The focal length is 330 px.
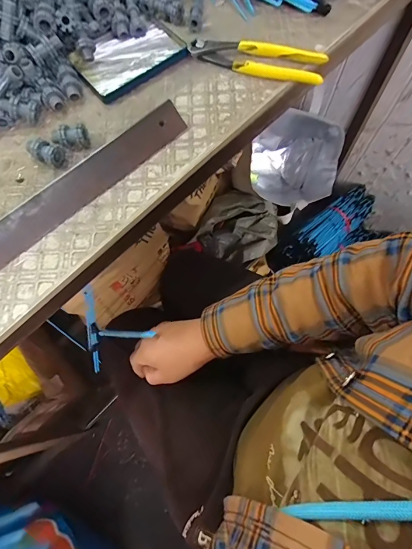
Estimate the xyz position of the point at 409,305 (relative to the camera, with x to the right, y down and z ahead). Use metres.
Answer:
(0.164, 0.025, 0.266)

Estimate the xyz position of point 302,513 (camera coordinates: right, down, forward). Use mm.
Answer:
(56, 139, 191)

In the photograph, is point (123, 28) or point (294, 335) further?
point (123, 28)

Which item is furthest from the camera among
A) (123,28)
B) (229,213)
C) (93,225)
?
(229,213)

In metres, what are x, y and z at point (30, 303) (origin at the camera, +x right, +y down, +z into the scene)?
(-0.165, 0.028, 0.310)

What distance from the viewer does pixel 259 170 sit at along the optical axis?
45.13 inches

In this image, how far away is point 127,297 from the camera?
38.37 inches

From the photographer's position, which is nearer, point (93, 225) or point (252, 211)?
point (93, 225)

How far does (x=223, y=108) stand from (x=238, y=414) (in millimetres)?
375

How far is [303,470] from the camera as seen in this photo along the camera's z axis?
21.6 cm

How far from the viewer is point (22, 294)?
1.032ft

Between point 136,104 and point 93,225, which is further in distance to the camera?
point 136,104

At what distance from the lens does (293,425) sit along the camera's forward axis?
0.266 m

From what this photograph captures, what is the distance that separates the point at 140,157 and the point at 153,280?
2.264ft

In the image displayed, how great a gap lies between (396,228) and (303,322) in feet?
3.017

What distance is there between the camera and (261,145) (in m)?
1.120

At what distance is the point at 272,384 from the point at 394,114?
0.747 m

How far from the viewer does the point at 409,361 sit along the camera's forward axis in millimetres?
200

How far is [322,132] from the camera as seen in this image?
35.25 inches

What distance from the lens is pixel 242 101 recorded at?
1.277 feet

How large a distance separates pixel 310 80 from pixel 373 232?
2.689 ft

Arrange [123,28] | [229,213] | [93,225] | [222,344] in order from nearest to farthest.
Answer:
[93,225] → [222,344] → [123,28] → [229,213]

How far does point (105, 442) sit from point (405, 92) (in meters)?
1.199
